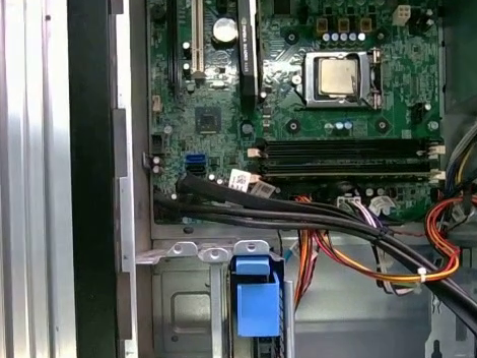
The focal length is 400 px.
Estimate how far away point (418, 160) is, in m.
0.328
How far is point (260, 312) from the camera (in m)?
0.198
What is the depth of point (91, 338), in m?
0.182
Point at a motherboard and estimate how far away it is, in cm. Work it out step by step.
Location: (288, 92)
Opposite edges: (150, 104), (439, 104)
Size in pixels = 439 - 150 = 289 px
Actual size ~ 24.4 cm
Depth = focal length * actual size / size in pixels = 400 * 24.4 / 289 = 33.8 cm
